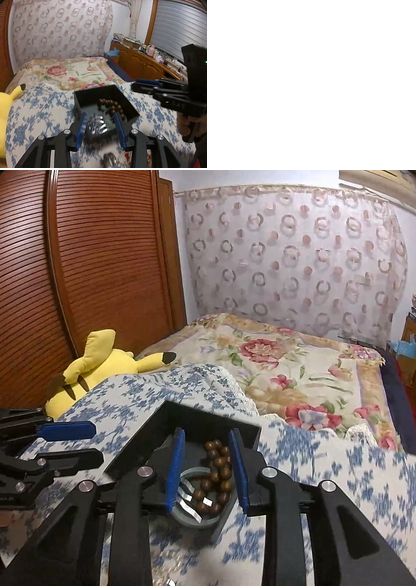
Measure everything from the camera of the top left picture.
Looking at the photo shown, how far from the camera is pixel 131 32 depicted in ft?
6.040

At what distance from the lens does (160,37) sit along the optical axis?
1.406m

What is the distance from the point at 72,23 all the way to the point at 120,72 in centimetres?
146.9

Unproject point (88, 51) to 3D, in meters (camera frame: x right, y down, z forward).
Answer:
(-0.355, -0.791, 2.039)

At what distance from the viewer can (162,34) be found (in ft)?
4.416

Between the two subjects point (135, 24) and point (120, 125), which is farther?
point (135, 24)

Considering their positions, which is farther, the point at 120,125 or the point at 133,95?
the point at 133,95

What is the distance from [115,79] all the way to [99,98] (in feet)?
2.364

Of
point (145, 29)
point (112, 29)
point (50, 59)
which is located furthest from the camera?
point (112, 29)

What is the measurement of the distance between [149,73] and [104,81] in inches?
35.04

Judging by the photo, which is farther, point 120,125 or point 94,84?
point 94,84

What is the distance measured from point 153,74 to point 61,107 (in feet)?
4.654

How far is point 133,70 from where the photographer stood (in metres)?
1.659

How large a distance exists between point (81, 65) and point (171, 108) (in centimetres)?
116.3

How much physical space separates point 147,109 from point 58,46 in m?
1.980

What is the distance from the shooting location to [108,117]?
0.745ft

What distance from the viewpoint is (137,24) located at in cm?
173.8

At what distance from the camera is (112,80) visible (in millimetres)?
945

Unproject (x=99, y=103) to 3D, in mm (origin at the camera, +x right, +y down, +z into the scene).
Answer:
(-12, 60, 277)

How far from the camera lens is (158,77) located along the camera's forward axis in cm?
121.9

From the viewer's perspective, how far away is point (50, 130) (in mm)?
171

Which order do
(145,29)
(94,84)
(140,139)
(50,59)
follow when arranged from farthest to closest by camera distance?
(145,29)
(50,59)
(94,84)
(140,139)

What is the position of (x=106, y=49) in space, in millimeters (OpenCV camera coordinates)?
(70, -900, 2221)
